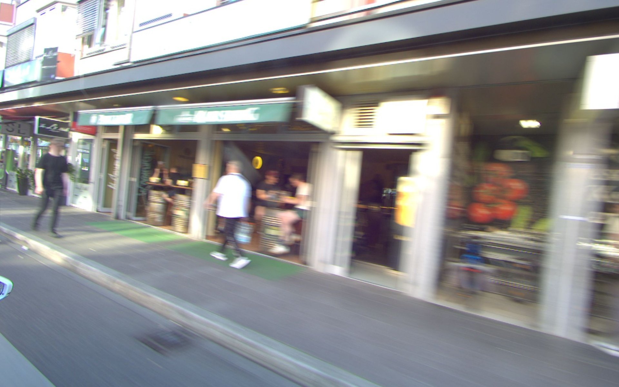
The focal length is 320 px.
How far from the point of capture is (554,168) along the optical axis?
20.6 feet

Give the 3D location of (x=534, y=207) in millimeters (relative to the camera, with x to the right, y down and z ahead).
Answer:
(4508, 101, 6414)

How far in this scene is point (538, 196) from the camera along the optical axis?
6.43m

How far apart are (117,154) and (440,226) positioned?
10.1m

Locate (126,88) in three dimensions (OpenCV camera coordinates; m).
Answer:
(-4.23, -2.50, 7.29)

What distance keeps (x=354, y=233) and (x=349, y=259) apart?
0.44 m

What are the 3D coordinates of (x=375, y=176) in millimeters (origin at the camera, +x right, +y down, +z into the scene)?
(2929, -1098, 14401)

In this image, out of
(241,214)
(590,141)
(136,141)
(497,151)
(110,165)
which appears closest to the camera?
(590,141)

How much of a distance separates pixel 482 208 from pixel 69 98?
11.0 metres

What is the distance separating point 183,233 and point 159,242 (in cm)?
97

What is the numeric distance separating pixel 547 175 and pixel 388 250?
3988 millimetres

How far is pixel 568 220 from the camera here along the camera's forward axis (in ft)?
12.4

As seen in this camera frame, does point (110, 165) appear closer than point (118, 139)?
No

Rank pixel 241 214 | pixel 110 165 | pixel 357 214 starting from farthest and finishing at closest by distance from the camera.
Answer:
pixel 110 165 → pixel 357 214 → pixel 241 214

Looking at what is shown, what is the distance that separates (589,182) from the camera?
371cm

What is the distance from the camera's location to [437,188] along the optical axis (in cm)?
458

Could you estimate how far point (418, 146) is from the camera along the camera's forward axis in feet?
15.4

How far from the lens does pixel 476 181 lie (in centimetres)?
704

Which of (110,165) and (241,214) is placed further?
(110,165)

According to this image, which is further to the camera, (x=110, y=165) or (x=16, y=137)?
(x=16, y=137)

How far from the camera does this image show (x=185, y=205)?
25.6 feet

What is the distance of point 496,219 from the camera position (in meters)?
6.76

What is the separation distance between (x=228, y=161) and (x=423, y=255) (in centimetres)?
1123
